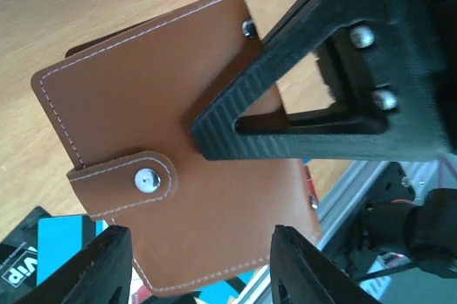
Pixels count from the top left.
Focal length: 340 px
Would you say the claw sits to the right of the brown card holder near (123,100)? Return a boolean.
=> true
I need the brown card holder near (123,100) at the black card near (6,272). Do I move it left or right in the picture?
=> left
Within the camera frame, is the brown card holder near (123,100) situated up or down from the black card?
=> up
Does the black card have to move farther from or closer to the camera to get to the brown card holder near (123,100)?
=> closer
